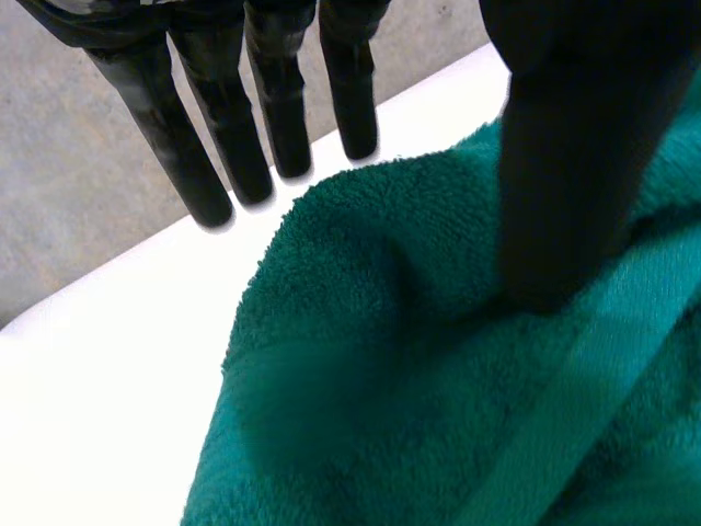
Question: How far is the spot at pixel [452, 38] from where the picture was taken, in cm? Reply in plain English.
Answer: The depth of the spot at pixel [452, 38] is 66.8 centimeters.

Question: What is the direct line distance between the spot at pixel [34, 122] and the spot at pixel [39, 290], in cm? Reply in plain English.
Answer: The 3D distance between the spot at pixel [34, 122] and the spot at pixel [39, 290] comes to 22.4 centimeters.

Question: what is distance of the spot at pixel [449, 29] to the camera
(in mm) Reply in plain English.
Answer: The spot at pixel [449, 29] has a depth from the camera of 661 millimeters.

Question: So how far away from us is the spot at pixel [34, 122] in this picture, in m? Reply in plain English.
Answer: The distance from the camera to the spot at pixel [34, 122] is 0.522 meters.

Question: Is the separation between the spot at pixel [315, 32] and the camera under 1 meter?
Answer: yes

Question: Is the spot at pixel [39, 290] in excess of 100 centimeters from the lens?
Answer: no

